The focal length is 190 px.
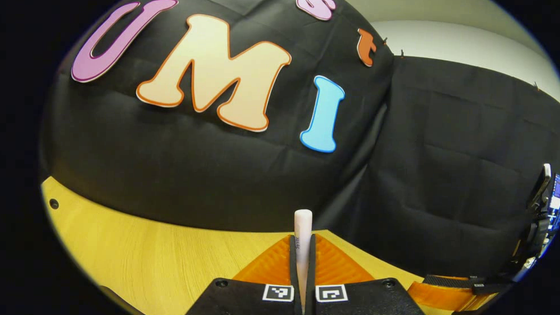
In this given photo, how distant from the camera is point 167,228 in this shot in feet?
1.18

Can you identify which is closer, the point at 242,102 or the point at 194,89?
the point at 194,89

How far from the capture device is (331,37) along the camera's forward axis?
0.54 meters

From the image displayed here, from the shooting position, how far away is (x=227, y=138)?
433 millimetres

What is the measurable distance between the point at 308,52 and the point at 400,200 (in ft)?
2.38

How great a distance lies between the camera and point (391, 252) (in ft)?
1.92

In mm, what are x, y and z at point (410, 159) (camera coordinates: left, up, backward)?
(-542, -6, -620)

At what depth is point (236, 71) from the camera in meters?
0.41

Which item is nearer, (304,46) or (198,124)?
(198,124)

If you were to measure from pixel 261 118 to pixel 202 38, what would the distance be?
12.03 inches

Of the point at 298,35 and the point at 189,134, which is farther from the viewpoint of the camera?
the point at 298,35

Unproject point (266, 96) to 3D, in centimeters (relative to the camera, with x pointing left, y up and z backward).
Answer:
(3.9, 18.5, -46.7)

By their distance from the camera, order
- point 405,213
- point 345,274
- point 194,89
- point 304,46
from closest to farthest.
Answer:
point 345,274 → point 194,89 → point 304,46 → point 405,213

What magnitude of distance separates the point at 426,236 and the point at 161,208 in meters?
0.95

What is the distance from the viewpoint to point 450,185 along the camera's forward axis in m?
0.53

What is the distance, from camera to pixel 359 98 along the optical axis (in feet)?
2.18

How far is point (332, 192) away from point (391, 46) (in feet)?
3.77

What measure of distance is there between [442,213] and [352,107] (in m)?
0.67

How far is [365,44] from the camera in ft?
2.10

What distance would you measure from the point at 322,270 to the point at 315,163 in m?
0.51

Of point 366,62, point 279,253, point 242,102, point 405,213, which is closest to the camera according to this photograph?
point 279,253

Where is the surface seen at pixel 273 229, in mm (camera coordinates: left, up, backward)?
(26, -261, -546)

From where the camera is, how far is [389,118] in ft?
2.40
